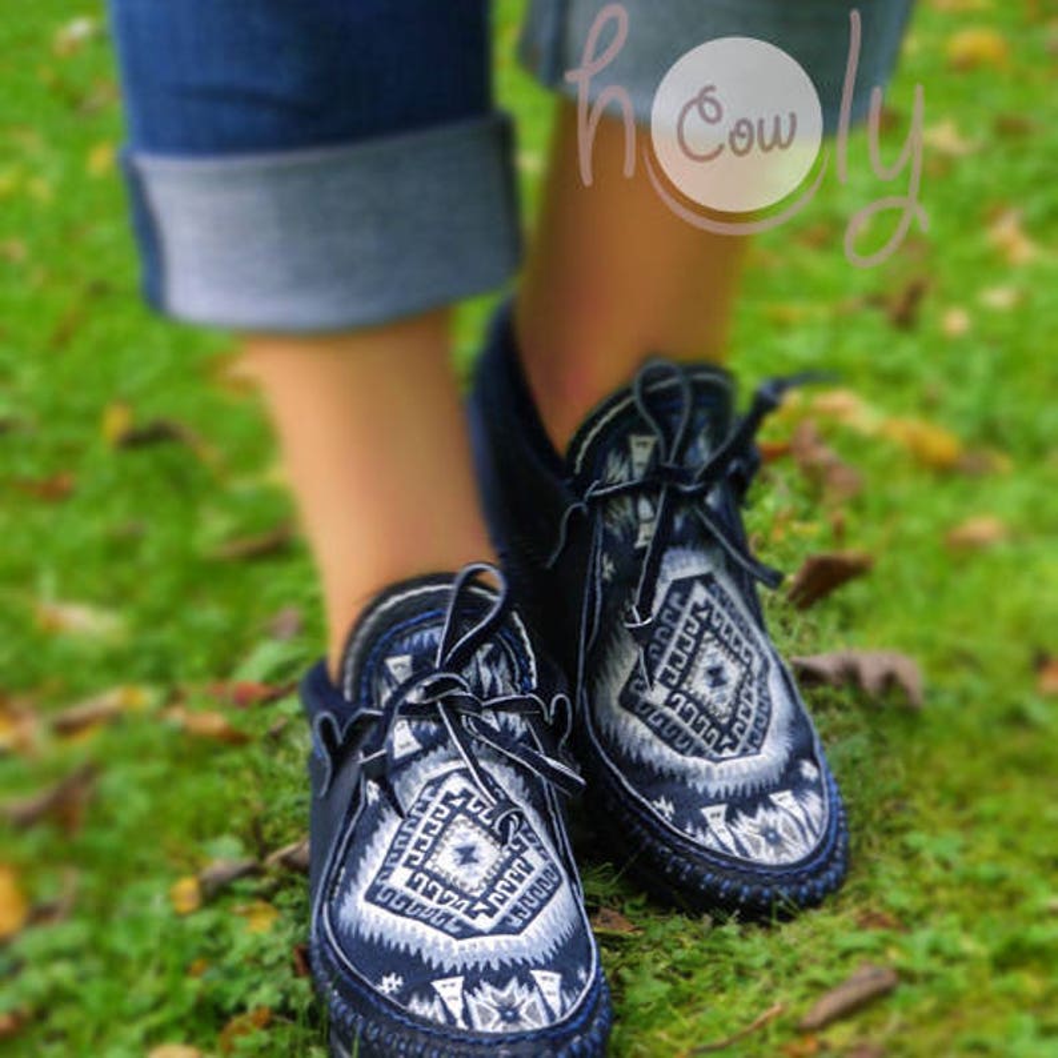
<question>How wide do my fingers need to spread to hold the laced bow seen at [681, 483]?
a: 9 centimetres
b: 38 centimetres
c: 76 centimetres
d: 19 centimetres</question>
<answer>a</answer>
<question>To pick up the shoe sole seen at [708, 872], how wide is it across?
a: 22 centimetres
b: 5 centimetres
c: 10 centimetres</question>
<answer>c</answer>
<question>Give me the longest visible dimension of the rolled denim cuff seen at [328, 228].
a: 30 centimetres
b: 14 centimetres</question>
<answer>b</answer>
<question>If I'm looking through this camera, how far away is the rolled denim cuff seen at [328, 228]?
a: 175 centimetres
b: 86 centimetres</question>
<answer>b</answer>
